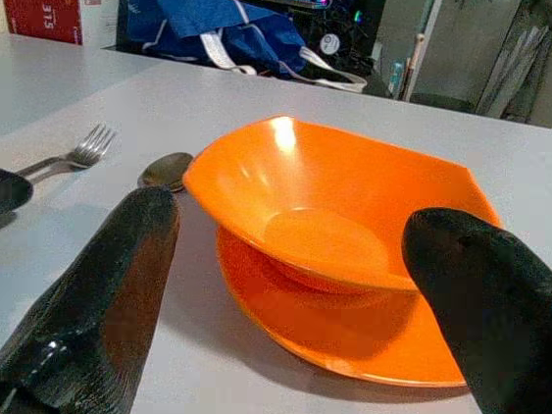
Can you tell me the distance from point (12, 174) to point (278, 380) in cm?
19.1

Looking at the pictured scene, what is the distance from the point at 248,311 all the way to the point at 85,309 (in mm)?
140

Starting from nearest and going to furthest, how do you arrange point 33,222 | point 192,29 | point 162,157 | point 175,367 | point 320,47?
point 175,367
point 33,222
point 162,157
point 192,29
point 320,47

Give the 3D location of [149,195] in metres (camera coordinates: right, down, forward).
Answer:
(-0.028, -0.002, 0.086)

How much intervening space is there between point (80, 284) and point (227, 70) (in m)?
0.714

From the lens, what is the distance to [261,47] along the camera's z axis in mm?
776

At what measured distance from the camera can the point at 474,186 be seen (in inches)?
10.06

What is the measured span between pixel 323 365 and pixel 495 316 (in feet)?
0.388

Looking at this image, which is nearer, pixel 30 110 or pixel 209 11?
pixel 30 110

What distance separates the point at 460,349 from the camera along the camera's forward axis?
86 mm

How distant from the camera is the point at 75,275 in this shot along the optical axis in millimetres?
63

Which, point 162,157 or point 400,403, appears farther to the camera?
point 162,157

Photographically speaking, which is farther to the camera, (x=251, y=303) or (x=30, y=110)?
(x=30, y=110)

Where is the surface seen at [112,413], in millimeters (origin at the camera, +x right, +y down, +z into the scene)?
(-27, 34, 65)

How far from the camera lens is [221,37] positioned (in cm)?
75.5

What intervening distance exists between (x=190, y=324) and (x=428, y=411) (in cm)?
11.4

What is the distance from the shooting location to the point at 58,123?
15.05 inches

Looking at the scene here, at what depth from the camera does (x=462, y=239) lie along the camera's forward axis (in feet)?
0.262

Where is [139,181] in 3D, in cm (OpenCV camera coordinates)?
(-10.7, -2.0, 30.7)

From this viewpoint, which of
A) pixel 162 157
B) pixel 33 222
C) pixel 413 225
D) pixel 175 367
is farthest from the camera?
pixel 162 157

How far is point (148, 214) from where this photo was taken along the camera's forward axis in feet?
0.261

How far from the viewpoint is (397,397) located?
17.9cm

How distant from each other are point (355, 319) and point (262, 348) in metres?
0.049
